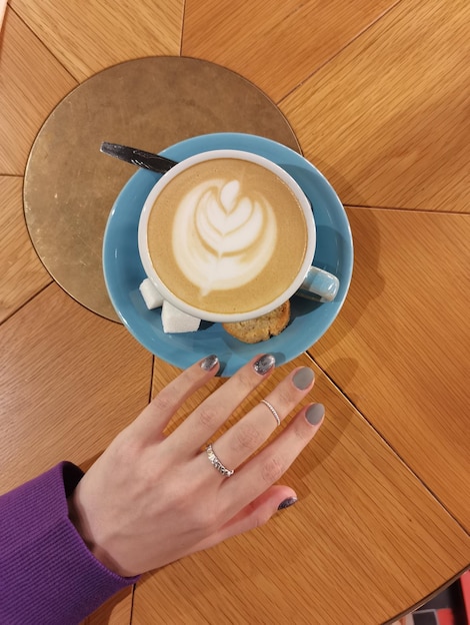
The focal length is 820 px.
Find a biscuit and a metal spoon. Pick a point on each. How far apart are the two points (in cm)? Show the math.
Biscuit: pixel (261, 325), depth ≈ 50.8 cm
Metal spoon: pixel (138, 157), depth ≈ 49.9 cm
Difference in the image plane ≈ 12.7 cm
Depth difference = 50.8 - 49.9 = 0.9 cm
Distance = √(difference in the image plane² + depth difference²) = √(12.7² + 0.9²) = 12.7 cm
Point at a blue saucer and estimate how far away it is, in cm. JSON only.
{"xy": [213, 332], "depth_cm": 52.0}
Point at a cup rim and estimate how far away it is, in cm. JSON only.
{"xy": [200, 311], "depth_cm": 48.1}
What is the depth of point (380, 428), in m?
0.52
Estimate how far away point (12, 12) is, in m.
0.54
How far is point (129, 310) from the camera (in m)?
0.51
